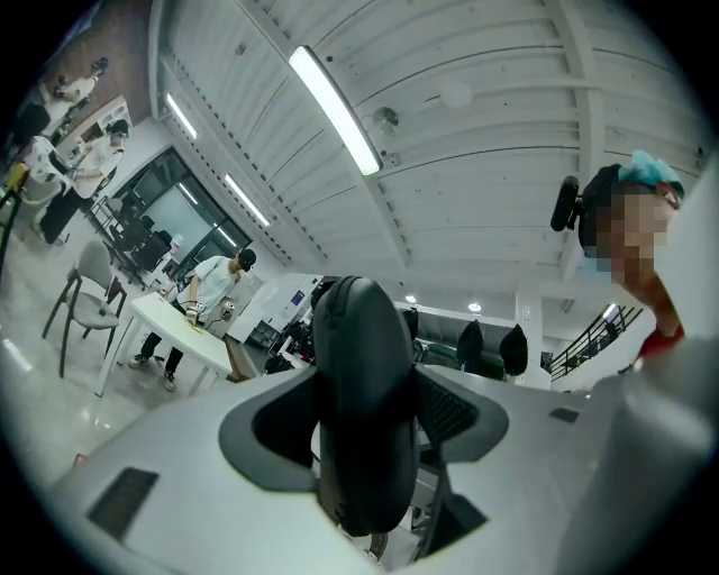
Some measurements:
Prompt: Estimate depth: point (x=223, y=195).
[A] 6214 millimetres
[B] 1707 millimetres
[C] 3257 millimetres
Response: C

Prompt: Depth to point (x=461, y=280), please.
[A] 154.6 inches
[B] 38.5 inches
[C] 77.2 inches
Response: C

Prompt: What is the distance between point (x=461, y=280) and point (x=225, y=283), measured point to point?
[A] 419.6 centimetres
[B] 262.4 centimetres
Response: B

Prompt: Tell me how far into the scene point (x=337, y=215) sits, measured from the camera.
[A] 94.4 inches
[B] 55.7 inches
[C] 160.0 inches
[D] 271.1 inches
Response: A

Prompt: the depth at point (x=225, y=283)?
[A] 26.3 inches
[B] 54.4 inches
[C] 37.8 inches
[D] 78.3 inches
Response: B

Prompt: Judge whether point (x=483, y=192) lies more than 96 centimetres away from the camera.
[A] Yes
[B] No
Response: A

